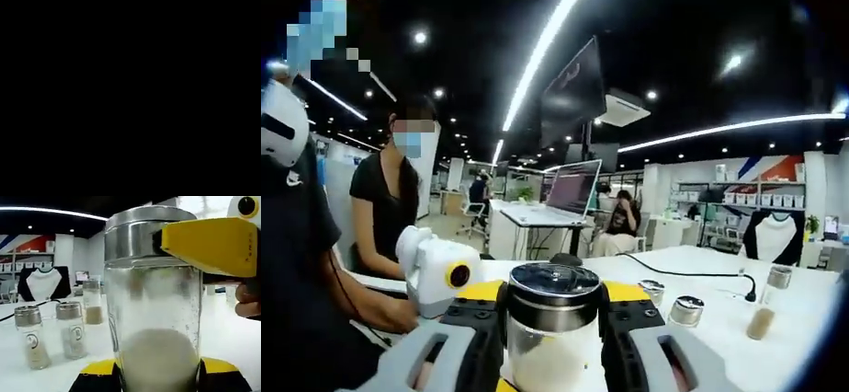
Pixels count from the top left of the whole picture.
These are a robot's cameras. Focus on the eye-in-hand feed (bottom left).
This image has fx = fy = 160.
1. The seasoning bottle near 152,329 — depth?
approximately 70 mm
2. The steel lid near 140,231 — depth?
approximately 62 mm
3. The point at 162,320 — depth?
approximately 68 mm
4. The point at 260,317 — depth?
approximately 118 mm
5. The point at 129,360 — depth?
approximately 79 mm
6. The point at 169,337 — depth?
approximately 69 mm
